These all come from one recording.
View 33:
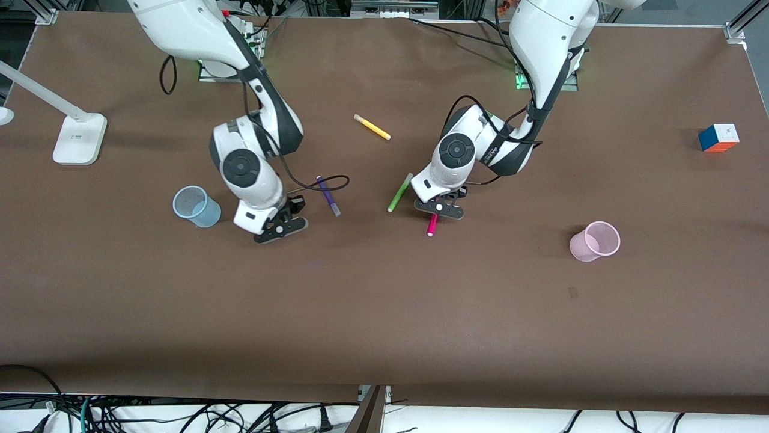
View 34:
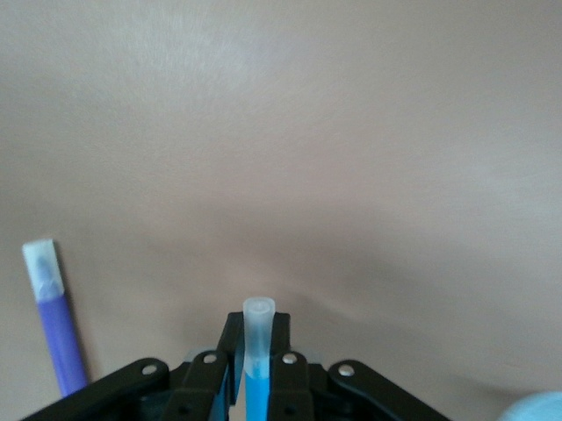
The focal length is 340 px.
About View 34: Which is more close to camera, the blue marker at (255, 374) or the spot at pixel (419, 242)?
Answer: blue marker at (255, 374)
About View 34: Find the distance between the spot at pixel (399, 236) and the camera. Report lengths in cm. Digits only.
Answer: 21.3
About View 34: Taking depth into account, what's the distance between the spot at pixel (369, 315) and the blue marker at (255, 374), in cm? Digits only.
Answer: 9.5
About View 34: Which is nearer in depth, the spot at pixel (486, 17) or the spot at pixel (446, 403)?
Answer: spot at pixel (486, 17)
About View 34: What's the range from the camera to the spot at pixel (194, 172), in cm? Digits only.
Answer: 20.4
